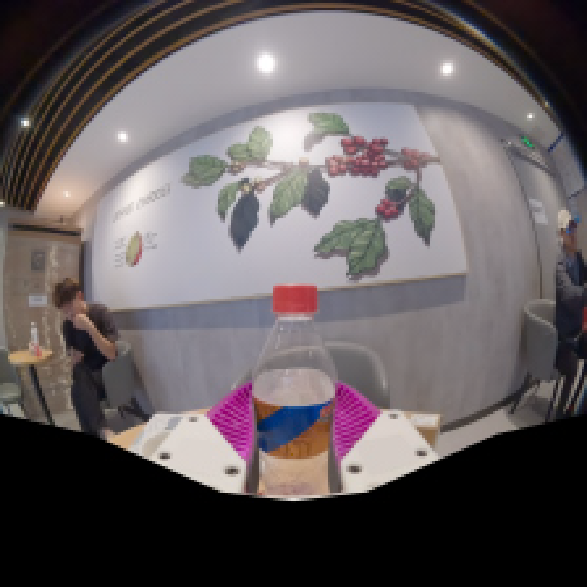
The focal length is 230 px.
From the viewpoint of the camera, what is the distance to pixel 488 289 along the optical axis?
101.2 cm

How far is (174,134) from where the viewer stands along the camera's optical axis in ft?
4.513

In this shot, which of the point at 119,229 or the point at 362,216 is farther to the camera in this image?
the point at 119,229

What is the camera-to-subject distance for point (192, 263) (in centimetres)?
131.8

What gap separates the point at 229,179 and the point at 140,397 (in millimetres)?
1949

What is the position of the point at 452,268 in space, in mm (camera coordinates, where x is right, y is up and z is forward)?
(869, 132, 1035)

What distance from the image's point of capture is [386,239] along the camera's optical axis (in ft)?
3.600

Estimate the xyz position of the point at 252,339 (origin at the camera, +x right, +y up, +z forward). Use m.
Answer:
(-0.233, -0.267, 1.281)

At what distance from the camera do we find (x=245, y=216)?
1.237m

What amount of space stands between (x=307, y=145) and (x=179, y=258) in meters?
1.062

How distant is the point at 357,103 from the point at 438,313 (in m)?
1.429

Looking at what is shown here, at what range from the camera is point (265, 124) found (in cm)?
120.5

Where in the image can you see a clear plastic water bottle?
(294,394)

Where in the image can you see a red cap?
[297,300]

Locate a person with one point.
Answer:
(87,349)

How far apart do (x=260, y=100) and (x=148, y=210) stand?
1182mm

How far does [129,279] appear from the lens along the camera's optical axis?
4.793 feet

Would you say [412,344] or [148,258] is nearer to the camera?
[412,344]

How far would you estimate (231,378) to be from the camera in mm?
1328
